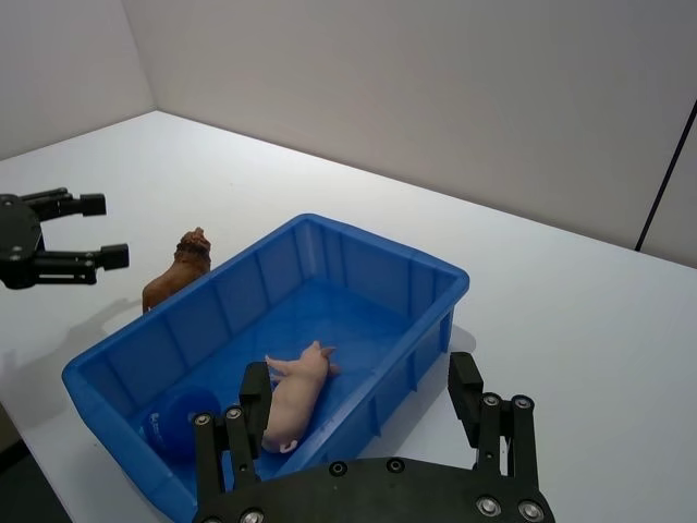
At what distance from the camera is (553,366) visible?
338 mm

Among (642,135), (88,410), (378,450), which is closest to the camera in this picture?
(88,410)

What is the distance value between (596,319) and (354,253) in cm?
21.9

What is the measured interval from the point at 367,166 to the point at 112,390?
0.449 m

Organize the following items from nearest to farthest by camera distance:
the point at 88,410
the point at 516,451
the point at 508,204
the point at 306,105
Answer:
the point at 516,451
the point at 88,410
the point at 508,204
the point at 306,105

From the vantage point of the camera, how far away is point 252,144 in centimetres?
74.2

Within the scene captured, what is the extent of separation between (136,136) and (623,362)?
0.841 meters

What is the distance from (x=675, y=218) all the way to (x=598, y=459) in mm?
265

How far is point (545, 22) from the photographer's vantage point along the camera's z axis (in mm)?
399

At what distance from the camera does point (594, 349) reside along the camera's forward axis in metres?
0.348

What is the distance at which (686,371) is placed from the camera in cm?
32.4

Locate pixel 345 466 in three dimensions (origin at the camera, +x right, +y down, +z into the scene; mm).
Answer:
(0, 54, 113)

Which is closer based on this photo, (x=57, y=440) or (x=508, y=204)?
(x=57, y=440)

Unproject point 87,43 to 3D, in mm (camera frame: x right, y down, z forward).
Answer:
(-486, -411, 797)

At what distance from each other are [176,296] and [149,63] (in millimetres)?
741

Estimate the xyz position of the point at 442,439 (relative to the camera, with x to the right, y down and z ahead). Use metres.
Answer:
(0.067, 0.123, 0.295)

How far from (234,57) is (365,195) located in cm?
34.1

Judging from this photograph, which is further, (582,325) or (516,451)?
(582,325)

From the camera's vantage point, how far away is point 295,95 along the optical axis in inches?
25.70

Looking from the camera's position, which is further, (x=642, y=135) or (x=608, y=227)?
(x=608, y=227)

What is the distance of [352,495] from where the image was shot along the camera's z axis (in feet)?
0.342

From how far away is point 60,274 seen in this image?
299 millimetres

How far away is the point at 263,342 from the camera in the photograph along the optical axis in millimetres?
378
